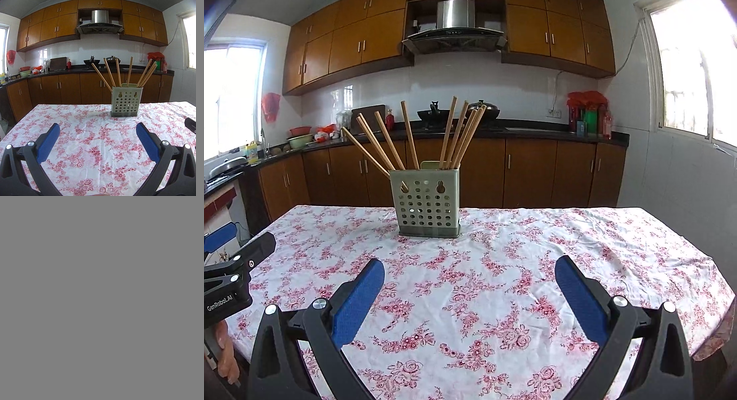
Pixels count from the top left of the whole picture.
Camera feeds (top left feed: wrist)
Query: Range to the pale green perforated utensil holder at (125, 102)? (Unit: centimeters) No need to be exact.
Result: Close to 39 cm.
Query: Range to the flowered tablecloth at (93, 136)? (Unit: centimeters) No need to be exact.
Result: Close to 30 cm.
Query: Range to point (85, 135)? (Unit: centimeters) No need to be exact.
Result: Close to 30 cm.
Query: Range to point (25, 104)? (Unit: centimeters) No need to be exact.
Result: Close to 142 cm.
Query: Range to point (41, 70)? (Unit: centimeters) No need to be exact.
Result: Close to 185 cm.
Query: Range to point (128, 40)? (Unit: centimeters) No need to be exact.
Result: Close to 176 cm.
